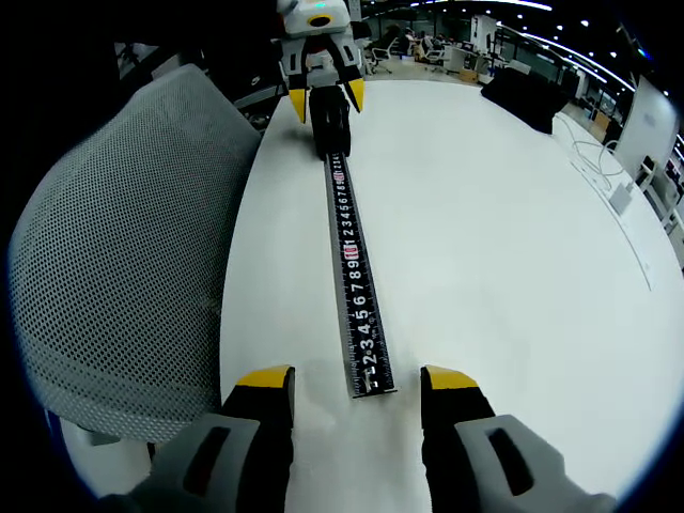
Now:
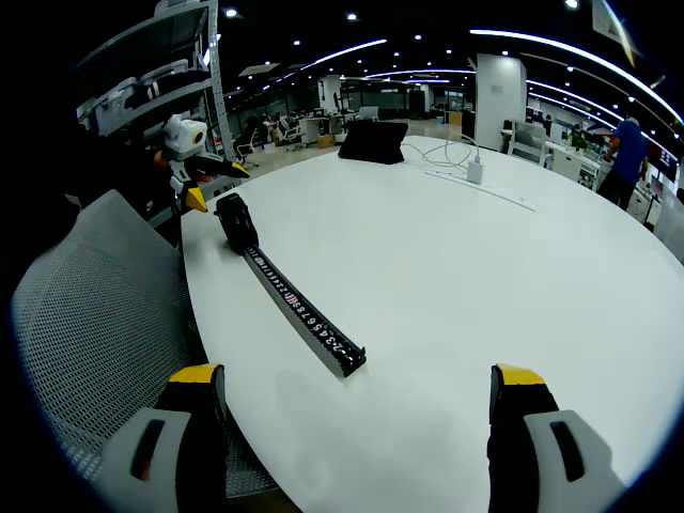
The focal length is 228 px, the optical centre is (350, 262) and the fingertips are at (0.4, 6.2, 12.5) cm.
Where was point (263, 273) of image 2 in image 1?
[335, 196]
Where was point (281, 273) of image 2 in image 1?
[356, 206]
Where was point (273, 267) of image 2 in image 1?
[350, 193]
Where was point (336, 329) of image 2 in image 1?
[381, 333]
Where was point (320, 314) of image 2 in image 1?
[374, 297]
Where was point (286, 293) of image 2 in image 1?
[349, 240]
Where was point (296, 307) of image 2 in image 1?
[351, 268]
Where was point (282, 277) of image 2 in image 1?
[355, 213]
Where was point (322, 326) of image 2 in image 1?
[367, 316]
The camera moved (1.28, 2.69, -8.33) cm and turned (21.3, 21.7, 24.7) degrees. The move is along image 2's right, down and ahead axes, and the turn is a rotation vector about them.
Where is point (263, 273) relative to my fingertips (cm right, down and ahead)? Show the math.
In image 1: (335, 196)
Lens distortion: small
Without the rotation = (335, 196) rotated by (-21.3, -21.7, -24.7) degrees = (234, 312)
Disparity in y = 312 - 273 = 39 px
Pixels from centre = 312 - 262 = 50 px
Depth = (focal length · move down - pixels from centre · move ahead) / disparity = (228 · 2.69 - 50 · (-8.33)) / 39 = (613.32 - (-416.5)) / 39 = 1029.82 / 39 = 26.4 cm
Right of the camera ≈ -10.7 cm
Down from the camera ≈ 1.3 cm
From the fingertips = (right, down, depth) - fingertips = (-10.7, 1.3, 26.4) - (0.4, 6.2, 12.5) = (-11.1, -4.9, 13.9) cm
Would closing now pinch that exact spot? no
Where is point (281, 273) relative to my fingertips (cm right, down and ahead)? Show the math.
In image 1: (356, 206)
Lens distortion: small
Without the rotation = (356, 206) rotated by (-21.3, -21.7, -24.7) degrees = (262, 312)
Disparity in y = 312 - 273 = 39 px
Pixels from centre = 312 - 262 = 50 px
Depth = (focal length · move down - pixels from centre · move ahead) / disparity = (228 · 2.69 - 50 · (-8.33)) / 39 = (613.32 - (-416.5)) / 39 = 1029.82 / 39 = 26.4 cm
Right of the camera ≈ -8.3 cm
Down from the camera ≈ 1.2 cm
From the fingertips = (right, down, depth) - fingertips = (-8.3, 1.2, 26.4) - (0.4, 6.2, 12.5) = (-8.7, -5.0, 13.9) cm
Would closing now pinch that exact spot? no
